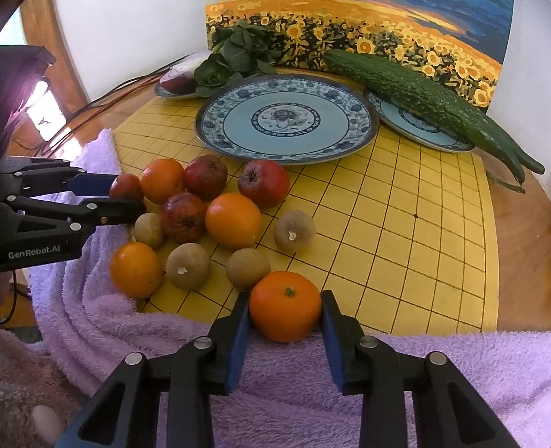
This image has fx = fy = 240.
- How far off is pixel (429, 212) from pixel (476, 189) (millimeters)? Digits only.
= 81
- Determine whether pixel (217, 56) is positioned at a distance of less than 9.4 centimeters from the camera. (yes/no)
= no
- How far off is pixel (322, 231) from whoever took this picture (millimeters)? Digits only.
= 151
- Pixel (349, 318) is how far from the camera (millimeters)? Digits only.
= 89
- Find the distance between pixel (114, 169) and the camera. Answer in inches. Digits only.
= 7.6
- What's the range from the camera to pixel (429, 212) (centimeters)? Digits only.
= 15.5
